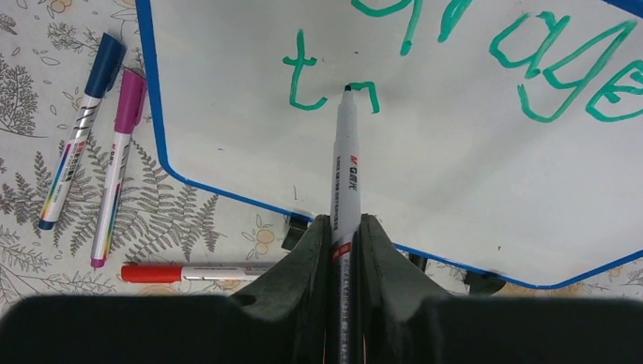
(1) The spot at pixel x=344, y=295: less than 200 mm from camera? Yes or no?
Solution: yes
(2) How far away from the viewer does the spot at pixel x=124, y=50 sit? (in mm) Roughly is fine. Number only.
Solution: 276
(3) Which one is more in the foreground, the spot at pixel x=148, y=25 or the spot at pixel x=212, y=177?
Solution: spot at pixel x=148, y=25
(4) What's the distance to the spot at pixel x=404, y=83 from the camera position? (in mm) Roughly is fine. Number only.
Solution: 171
